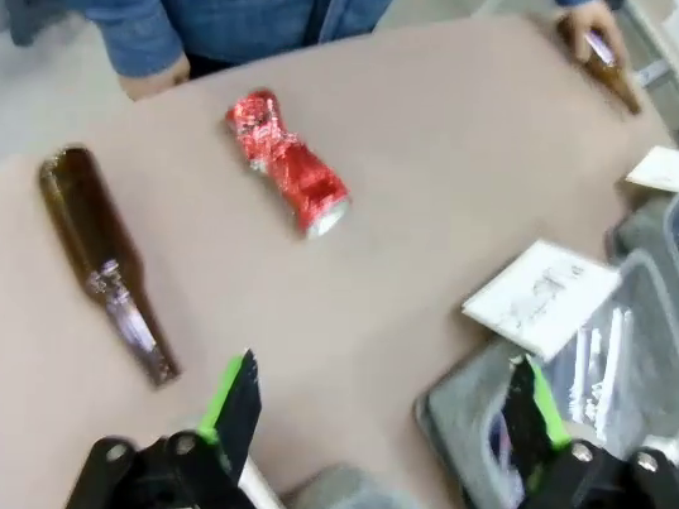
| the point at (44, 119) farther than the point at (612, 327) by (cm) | 70 |
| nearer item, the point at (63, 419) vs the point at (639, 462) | point at (639, 462) |
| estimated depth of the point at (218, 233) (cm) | 38 |
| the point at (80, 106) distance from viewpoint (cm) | 119 |
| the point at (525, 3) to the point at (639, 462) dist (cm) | 226 |
